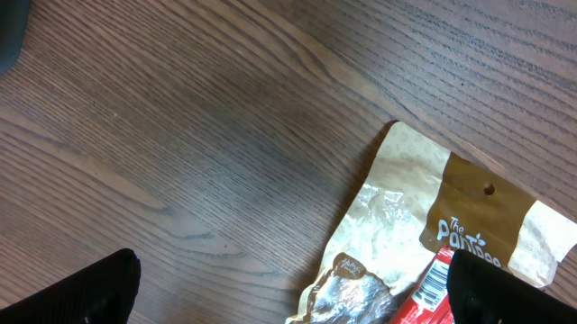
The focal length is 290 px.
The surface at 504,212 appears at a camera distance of 19 cm.
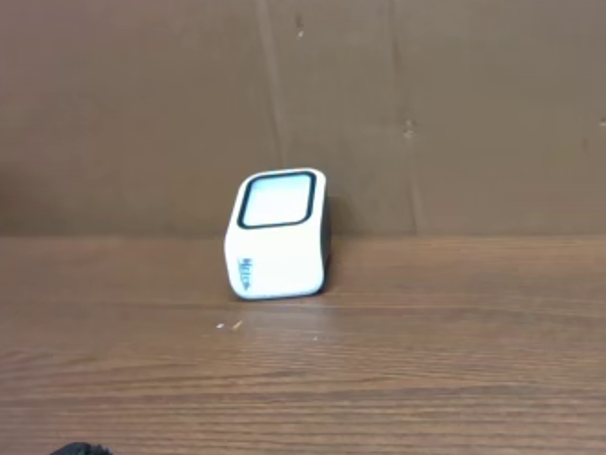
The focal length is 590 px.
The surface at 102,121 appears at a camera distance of 77 cm.
